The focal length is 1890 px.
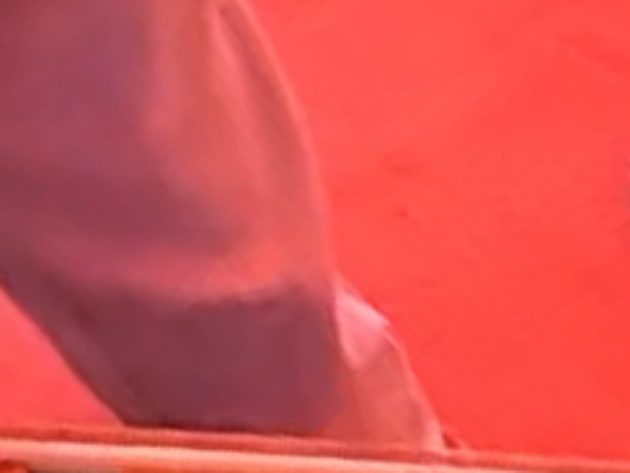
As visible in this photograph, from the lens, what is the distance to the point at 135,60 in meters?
0.53

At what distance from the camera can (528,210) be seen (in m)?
0.86

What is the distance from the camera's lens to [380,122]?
0.91 m

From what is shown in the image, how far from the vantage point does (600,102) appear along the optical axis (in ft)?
2.89

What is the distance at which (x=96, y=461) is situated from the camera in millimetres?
423

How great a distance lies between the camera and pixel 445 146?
0.89 metres

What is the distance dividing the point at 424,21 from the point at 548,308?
0.17 m

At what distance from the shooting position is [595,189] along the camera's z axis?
0.85 m

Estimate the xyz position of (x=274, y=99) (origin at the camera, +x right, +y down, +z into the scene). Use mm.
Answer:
(-12, -43, 591)

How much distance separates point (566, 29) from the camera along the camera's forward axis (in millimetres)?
910

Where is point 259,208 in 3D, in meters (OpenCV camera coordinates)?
(-0.017, -0.009, 0.587)

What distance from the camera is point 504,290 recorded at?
852mm

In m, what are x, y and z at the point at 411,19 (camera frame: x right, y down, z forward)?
(0.048, -0.108, 0.938)
